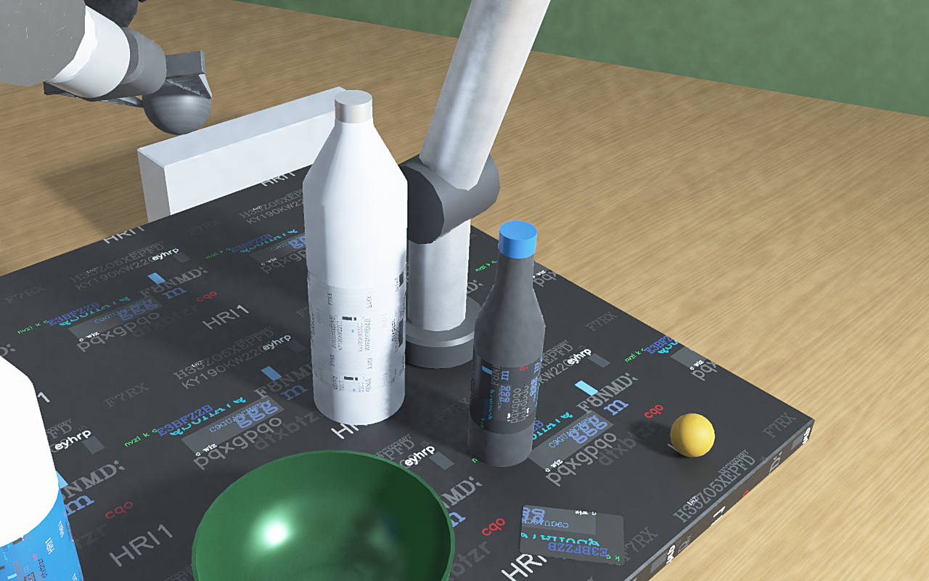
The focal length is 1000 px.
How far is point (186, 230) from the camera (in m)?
1.209
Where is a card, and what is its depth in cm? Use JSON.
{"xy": [573, 534], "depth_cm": 83.6}
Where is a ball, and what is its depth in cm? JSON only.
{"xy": [692, 435], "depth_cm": 89.7}
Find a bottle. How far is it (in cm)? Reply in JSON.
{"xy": [507, 355], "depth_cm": 82.7}
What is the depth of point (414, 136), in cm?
322.3
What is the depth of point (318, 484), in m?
0.810
